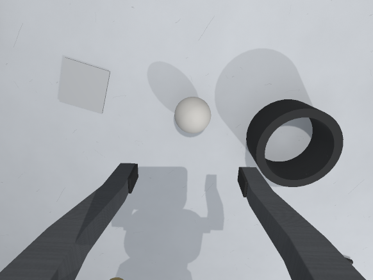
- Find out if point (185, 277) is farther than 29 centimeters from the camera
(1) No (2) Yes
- (2) Yes
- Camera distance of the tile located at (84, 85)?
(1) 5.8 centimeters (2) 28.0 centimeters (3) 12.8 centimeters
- (2) 28.0 centimeters
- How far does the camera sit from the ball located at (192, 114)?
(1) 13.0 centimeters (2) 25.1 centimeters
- (2) 25.1 centimeters
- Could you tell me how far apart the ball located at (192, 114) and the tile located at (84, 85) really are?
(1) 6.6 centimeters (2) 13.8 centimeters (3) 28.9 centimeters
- (2) 13.8 centimeters
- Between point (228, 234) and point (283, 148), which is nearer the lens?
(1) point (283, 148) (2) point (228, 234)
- (1) point (283, 148)
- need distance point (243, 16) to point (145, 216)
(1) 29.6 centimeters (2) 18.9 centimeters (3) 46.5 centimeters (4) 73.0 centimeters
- (1) 29.6 centimeters
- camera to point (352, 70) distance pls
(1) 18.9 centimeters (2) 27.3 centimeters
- (2) 27.3 centimeters
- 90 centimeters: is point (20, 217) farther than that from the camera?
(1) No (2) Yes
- (1) No
